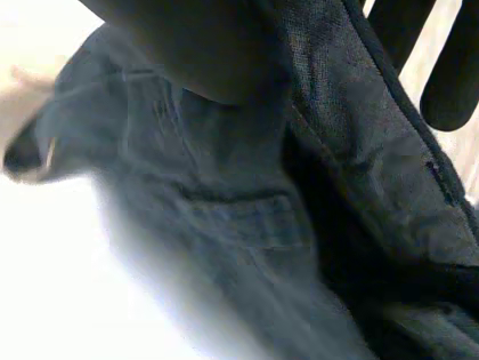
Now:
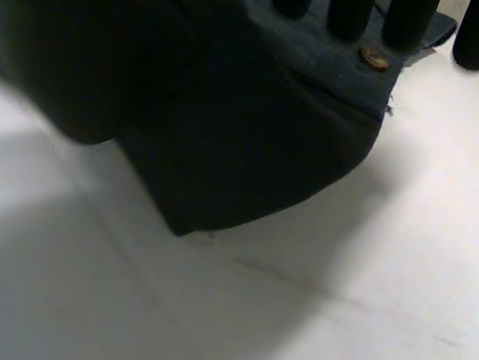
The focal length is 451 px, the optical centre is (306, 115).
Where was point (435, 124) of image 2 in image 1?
out of view
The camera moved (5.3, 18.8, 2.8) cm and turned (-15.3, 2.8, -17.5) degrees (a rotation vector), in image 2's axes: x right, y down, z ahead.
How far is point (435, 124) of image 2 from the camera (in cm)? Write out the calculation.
Same point in image 1: out of view, so can't triangulate
Estimated depth ≈ 39.2 cm
